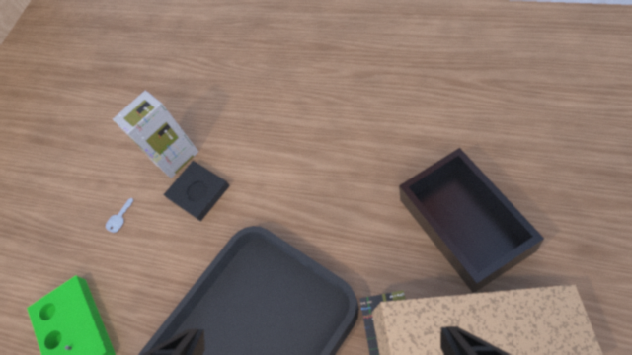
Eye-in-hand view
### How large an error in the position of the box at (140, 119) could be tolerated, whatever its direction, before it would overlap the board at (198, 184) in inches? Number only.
0.5

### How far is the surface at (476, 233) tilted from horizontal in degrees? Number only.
0

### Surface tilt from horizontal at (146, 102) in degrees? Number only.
0

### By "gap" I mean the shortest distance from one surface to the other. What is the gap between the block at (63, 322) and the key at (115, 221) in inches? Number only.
2.6

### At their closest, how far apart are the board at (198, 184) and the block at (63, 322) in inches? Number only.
5.4

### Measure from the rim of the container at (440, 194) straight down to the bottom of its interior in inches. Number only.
1.2

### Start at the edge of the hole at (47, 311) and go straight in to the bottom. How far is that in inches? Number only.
0.4

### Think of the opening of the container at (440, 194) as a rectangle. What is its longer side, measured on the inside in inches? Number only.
4.6

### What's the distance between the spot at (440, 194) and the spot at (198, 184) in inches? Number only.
11.8

